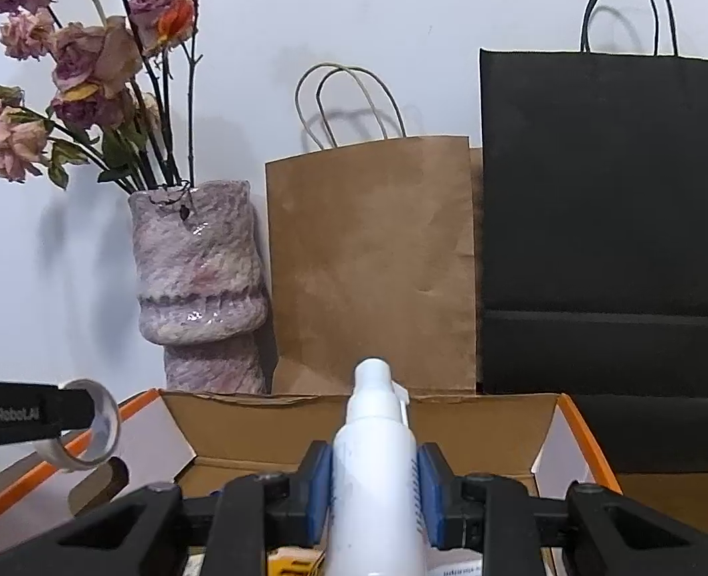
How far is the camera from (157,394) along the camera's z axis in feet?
1.288

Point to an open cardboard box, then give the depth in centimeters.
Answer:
(472, 423), 35.0 centimeters

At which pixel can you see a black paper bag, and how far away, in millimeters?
(634,261), 324 millimeters

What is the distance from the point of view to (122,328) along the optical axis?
25.49 inches

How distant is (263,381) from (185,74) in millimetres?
380

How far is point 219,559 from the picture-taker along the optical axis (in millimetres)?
63

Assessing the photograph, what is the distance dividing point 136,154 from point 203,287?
0.154 meters

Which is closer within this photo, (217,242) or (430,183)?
(430,183)

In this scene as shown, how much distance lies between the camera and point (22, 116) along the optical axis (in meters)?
0.391

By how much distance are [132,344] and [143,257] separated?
250 mm

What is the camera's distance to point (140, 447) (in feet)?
1.141

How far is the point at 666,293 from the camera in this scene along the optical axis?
0.316 metres

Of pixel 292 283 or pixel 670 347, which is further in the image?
pixel 292 283

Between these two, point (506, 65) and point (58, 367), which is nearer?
point (506, 65)

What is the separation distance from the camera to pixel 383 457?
123 mm

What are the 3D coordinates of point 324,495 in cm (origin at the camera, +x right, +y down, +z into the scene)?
(-0.7, 4.8, 10.9)

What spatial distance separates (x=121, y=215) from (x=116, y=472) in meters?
0.405

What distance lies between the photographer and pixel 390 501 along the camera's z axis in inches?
4.30

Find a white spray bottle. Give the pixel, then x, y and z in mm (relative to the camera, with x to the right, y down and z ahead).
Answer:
(375,488), at (5, 48, 113)

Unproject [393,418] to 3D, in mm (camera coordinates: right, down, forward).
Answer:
(11, 38, 141)
